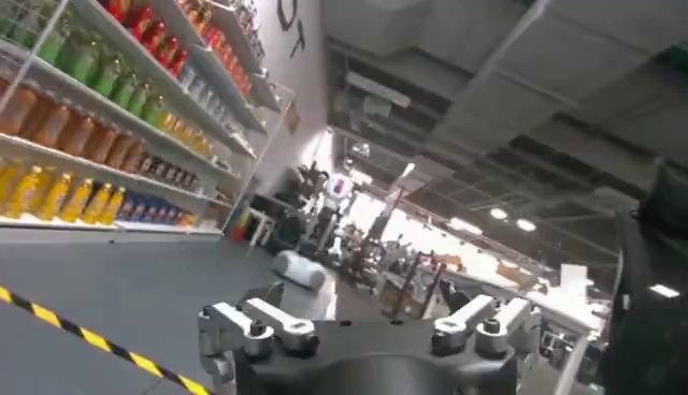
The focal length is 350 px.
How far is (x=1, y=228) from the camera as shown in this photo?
54.14 inches
